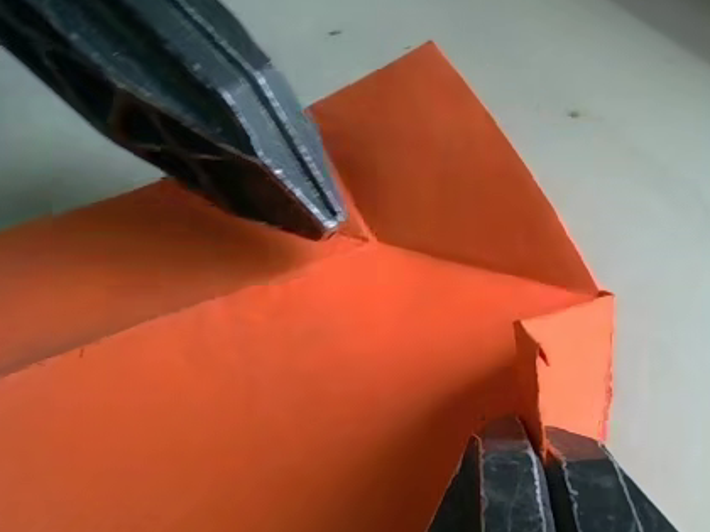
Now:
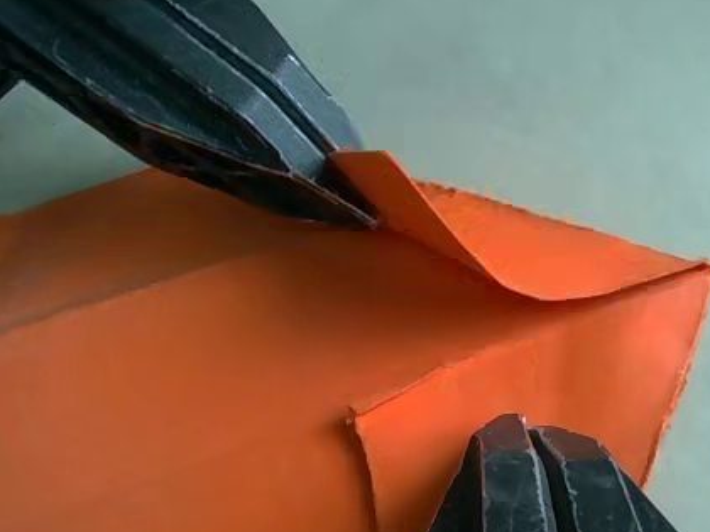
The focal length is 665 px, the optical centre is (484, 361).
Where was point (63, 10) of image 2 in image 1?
moved
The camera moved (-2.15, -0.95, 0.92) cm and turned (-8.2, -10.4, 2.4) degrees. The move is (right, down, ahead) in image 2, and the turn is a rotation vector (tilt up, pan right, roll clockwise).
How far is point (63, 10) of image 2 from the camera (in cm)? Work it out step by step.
In image 1: it moved, so can't triangulate
Estimated depth ≈ 10.1 cm
